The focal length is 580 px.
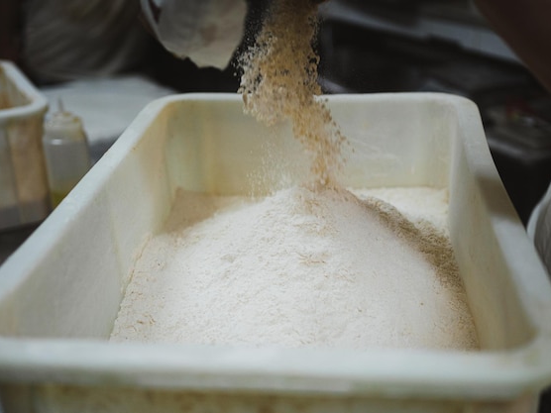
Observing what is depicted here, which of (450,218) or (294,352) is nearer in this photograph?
(294,352)

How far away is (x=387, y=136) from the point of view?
3.39 ft

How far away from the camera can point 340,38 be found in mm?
2702

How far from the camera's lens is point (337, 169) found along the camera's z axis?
0.99 meters

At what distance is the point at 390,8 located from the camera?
2387 mm

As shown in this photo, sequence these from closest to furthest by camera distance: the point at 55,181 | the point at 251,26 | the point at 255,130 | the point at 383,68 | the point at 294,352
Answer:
the point at 294,352
the point at 251,26
the point at 255,130
the point at 55,181
the point at 383,68

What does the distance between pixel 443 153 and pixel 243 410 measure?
691mm

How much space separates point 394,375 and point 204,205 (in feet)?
2.19

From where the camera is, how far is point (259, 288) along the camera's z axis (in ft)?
2.25

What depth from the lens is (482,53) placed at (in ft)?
7.07

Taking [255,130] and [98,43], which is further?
[98,43]

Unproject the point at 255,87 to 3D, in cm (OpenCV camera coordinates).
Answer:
(-3, -19, 90)

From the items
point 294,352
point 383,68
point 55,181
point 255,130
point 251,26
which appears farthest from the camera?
point 383,68

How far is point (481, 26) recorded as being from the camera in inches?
77.9

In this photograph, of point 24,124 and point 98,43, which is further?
point 98,43

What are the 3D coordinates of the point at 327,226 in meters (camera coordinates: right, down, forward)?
(0.07, 0.03, 0.77)

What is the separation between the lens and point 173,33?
2.33ft

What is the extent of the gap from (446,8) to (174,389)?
2.09m

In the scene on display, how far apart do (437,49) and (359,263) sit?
1.98m

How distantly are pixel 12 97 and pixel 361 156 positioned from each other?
3.07ft

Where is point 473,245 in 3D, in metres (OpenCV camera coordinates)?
(0.24, 0.05, 0.69)

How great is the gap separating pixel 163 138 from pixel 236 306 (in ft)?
1.31

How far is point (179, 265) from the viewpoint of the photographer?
31.4 inches
